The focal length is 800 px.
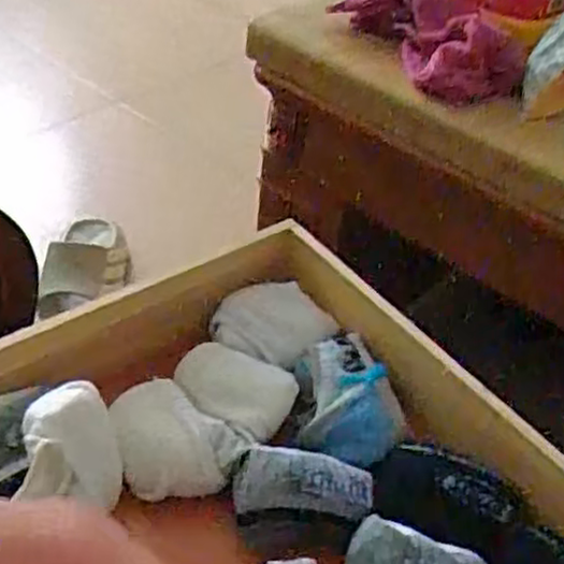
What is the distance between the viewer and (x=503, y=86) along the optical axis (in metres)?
0.862

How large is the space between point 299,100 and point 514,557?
0.575 meters

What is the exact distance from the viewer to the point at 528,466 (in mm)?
478

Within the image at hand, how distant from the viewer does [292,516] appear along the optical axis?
1.582 feet

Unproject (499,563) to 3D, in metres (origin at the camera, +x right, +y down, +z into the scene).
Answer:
(0.127, 0.165, 0.465)

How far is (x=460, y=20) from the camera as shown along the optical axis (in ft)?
2.682

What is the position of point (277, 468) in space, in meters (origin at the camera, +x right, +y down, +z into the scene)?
(-0.003, 0.115, 0.493)

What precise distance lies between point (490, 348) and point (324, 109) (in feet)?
1.030

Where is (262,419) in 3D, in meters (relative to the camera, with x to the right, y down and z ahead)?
(-0.013, 0.092, 0.536)

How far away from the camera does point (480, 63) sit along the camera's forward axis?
33.16 inches

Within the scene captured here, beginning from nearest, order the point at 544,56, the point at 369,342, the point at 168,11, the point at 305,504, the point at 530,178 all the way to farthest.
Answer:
the point at 305,504
the point at 369,342
the point at 530,178
the point at 544,56
the point at 168,11

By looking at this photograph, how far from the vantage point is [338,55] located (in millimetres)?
968

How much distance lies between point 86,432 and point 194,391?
99 millimetres

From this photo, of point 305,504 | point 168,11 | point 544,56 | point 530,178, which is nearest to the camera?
point 305,504

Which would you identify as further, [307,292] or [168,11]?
[168,11]

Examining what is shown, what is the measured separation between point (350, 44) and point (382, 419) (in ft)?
1.844

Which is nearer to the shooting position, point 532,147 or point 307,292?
point 307,292

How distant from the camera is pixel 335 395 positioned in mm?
541

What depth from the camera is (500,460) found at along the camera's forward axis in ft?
1.601

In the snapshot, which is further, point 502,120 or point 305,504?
point 502,120

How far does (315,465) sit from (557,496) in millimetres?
144

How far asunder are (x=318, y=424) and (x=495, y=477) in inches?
4.67

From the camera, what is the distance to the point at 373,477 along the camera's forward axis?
0.498 metres
